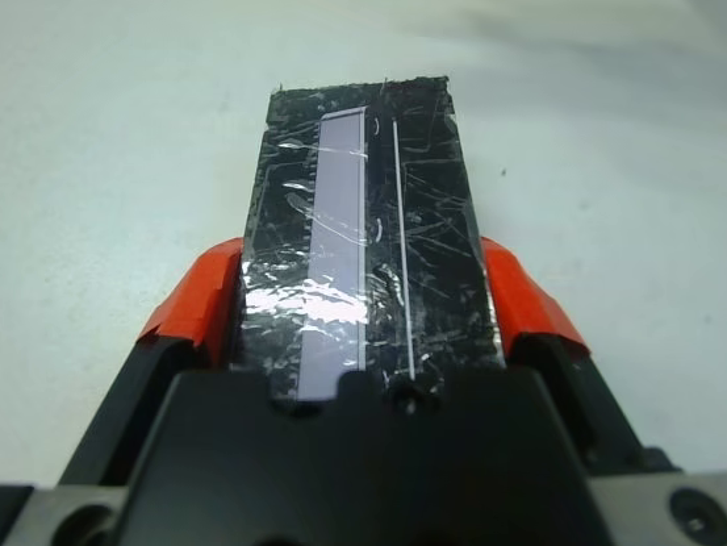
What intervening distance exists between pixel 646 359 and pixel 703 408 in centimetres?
1.7

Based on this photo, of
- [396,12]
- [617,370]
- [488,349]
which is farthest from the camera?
[396,12]

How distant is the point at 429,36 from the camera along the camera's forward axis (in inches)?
8.00

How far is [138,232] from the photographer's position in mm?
117

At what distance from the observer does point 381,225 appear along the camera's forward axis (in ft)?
0.337

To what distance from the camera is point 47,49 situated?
16.8cm

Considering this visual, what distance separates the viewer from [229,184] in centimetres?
13.2

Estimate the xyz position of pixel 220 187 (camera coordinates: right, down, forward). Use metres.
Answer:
(-0.047, -0.028, 0.131)

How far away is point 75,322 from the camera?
0.326 ft

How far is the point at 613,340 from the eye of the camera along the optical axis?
0.365 ft

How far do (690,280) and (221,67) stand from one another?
19.2cm

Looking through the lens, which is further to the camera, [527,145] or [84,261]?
[527,145]

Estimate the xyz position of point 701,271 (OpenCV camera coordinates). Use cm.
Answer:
(10.9, 0.0, 12.9)

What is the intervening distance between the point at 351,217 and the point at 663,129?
0.157 meters

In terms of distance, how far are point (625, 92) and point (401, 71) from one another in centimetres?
10.6

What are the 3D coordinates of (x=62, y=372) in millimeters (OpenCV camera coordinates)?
(-72, 24, 92)

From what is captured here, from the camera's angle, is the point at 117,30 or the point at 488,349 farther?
the point at 117,30

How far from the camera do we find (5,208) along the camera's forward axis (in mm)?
118

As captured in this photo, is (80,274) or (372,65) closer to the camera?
(80,274)

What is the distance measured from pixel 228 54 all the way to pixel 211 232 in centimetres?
10.2

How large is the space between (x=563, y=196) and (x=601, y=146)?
0.129ft

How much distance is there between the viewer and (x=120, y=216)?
0.393ft

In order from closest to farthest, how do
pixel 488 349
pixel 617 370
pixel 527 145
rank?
pixel 488 349 < pixel 617 370 < pixel 527 145
